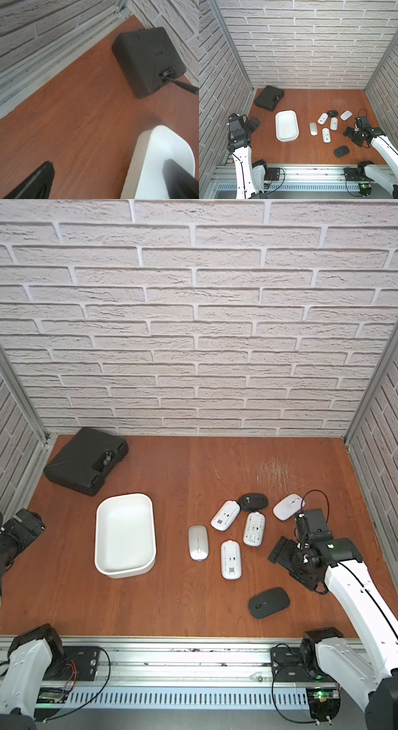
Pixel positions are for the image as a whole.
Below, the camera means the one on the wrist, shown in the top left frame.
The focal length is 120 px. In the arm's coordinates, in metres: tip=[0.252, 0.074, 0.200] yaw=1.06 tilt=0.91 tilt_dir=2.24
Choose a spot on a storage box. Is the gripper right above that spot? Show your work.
Storage box: at (144, 143)
Spot straight below the gripper: (71, 150)
Error right in the picture ≈ 0.160 m
Error up in the picture ≈ 0.013 m
Picture right, in the arm's axes = (cos(yaw), sin(yaw)) = (cos(1.06), sin(1.06)) = (0.489, 0.872)
Picture up, in the arm's axes = (-sin(yaw), cos(yaw)) = (-0.872, 0.489)
Move = error right × picture right + error up × picture up = 0.160 × (0.489, 0.872) + 0.013 × (-0.872, 0.489) = (0.067, 0.146) m
New position = tip + move = (0.252, 0.074) + (0.067, 0.146) = (0.319, 0.220) m
Distance to move = √(0.067² + 0.146²) = 0.161 m
Lined up (within 0.02 m)? 0.161 ≥ 0.02, so no
